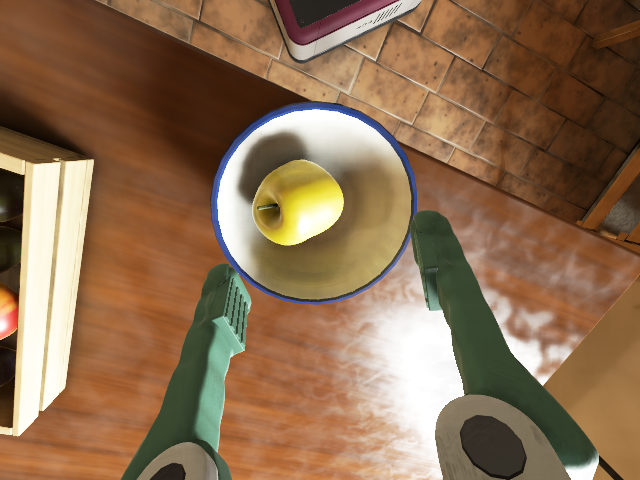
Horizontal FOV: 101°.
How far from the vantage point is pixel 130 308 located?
302mm

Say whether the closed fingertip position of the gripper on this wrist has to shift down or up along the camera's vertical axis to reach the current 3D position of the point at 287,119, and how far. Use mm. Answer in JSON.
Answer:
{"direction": "up", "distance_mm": 105}

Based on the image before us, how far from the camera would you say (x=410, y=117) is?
958 mm

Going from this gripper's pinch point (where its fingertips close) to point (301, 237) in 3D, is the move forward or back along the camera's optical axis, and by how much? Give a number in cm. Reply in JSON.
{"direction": "forward", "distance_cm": 8.2}

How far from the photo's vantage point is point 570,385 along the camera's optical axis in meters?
1.011

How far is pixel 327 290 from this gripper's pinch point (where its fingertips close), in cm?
12.8

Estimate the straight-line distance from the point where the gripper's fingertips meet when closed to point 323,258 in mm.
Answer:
147

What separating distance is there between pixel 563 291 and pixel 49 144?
1.949ft

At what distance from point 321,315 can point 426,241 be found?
9.61 inches

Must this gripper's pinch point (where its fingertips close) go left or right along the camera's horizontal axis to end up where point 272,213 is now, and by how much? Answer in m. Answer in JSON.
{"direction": "left", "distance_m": 0.042}

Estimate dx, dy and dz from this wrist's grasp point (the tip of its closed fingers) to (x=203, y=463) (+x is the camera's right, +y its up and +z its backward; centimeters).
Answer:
(-2.7, -3.6, 8.0)

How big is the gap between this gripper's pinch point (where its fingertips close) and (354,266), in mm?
140

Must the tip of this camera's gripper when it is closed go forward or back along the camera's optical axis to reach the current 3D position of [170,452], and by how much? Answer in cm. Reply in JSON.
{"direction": "back", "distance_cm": 7.6}

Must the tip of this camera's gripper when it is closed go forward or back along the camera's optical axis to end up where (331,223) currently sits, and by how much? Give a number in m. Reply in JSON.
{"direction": "forward", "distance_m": 0.097}

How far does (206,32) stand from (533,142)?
124.1cm

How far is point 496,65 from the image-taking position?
3.025 feet

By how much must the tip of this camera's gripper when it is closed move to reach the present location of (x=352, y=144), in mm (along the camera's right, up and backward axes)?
(27, 98, -102)

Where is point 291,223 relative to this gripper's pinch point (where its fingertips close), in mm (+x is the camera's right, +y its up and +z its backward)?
(-25, 25, -69)

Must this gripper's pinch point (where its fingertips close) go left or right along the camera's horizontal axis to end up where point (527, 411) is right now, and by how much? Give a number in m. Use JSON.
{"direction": "right", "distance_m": 0.037}

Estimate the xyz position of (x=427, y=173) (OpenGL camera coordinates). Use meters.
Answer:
(0.113, 0.070, -0.276)
